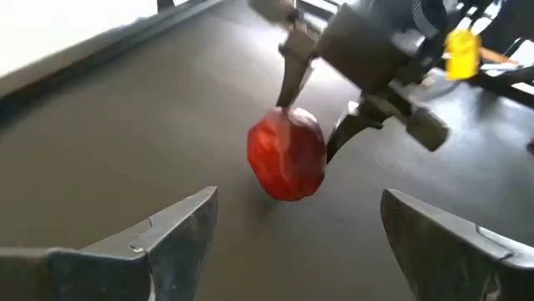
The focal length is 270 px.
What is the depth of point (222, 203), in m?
0.24
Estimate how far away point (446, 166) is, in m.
0.33
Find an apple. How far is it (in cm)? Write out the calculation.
Pixel: (287, 154)
Endpoints: (286, 109), (286, 201)
Size in pixels = 201 - 109 = 92 px
Actual size: about 7.6 cm
Depth = focal length * actual size / size in pixels = 270 * 7.6 / 92 = 22.3 cm
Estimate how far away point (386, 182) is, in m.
0.29
